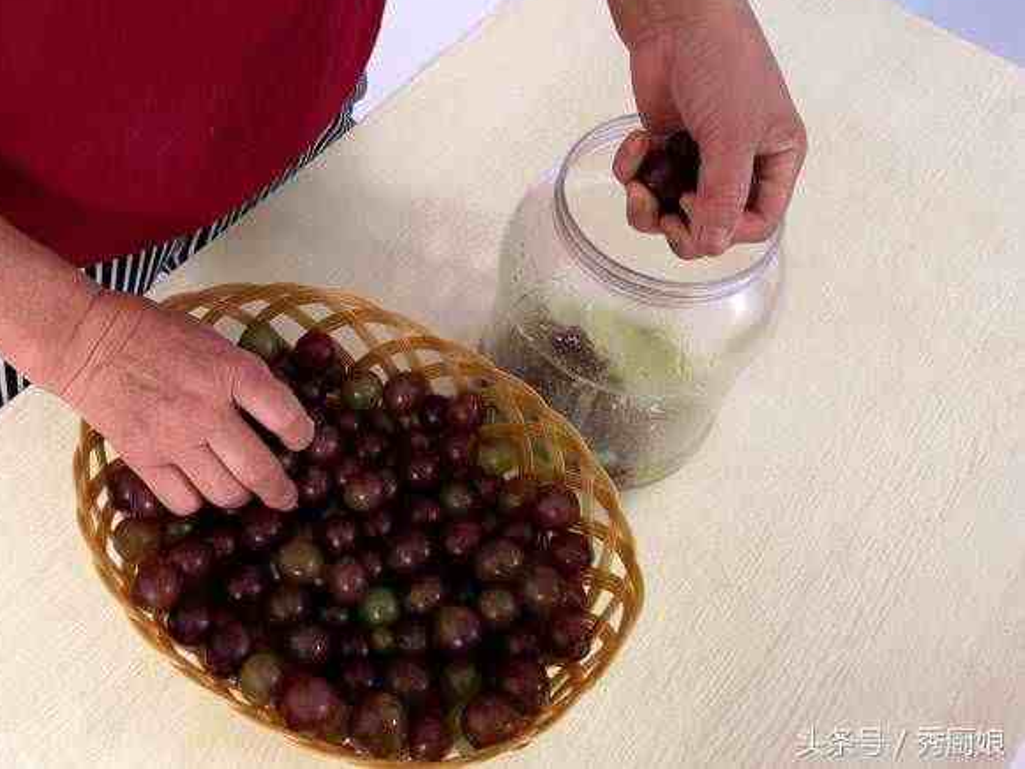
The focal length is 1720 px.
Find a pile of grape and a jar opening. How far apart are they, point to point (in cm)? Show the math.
Pile of grape: pixel (374, 568), depth ≈ 82.2 cm
Jar opening: pixel (632, 247), depth ≈ 90.7 cm
Offset across the image ≈ 20.8 cm
Depth offset = 90.7 - 82.2 = 8.5 cm
Distance = √(offset across the image² + depth offset²) = √(20.8² + 8.5²) = 22.5 cm
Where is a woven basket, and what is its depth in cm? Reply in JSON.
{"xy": [445, 374], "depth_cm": 88.5}
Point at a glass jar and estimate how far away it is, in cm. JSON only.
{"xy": [623, 316], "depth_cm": 88.9}
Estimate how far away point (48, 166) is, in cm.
89.8
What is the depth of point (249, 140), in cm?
94.8
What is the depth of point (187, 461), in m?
0.81
